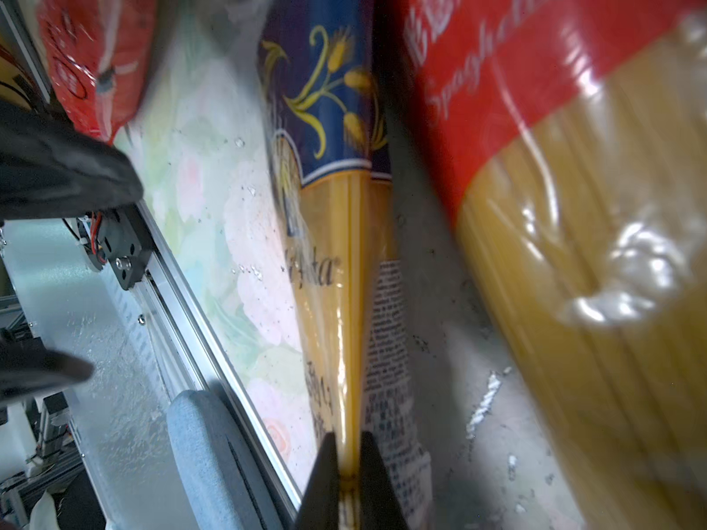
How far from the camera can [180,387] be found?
0.852ft

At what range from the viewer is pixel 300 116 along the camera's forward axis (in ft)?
0.289

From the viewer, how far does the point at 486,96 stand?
6.8cm

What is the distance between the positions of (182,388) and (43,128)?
25.1 centimetres

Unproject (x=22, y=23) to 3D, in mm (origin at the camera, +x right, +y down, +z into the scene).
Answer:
(-353, -241, 318)

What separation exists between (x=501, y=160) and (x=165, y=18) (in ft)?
0.754

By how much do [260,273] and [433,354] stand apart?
0.110m

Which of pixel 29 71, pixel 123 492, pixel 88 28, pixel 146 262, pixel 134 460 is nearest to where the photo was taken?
pixel 88 28

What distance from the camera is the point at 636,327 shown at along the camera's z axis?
0.193 ft

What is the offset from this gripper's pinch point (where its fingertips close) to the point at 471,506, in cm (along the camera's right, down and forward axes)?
(5.5, 4.5, 3.7)

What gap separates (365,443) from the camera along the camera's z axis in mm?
80

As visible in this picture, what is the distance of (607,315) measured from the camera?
0.061 meters

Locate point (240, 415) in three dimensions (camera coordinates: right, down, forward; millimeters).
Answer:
(-87, 108, 222)

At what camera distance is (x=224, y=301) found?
208 millimetres

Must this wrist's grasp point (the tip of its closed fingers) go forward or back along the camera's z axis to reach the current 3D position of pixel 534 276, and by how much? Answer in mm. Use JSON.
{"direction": "back", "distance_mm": 24}

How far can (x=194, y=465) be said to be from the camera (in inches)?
7.89

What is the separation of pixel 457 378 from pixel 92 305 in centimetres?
42.8

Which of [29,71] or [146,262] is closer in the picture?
[146,262]

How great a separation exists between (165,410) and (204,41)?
29.8 centimetres

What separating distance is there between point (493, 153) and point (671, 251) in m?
0.035

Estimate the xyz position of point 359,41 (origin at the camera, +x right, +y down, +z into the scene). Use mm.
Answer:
(1, -56, 83)

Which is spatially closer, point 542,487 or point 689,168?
point 689,168

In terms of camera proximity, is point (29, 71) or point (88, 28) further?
point (29, 71)

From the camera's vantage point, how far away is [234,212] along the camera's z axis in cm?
18.5

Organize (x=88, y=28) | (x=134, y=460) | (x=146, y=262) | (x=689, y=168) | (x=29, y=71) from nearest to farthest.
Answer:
(x=689, y=168) → (x=88, y=28) → (x=146, y=262) → (x=29, y=71) → (x=134, y=460)

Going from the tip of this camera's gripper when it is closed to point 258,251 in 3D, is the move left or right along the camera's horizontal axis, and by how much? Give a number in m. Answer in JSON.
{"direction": "left", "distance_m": 0.053}

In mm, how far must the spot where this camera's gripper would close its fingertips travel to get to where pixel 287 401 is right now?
107
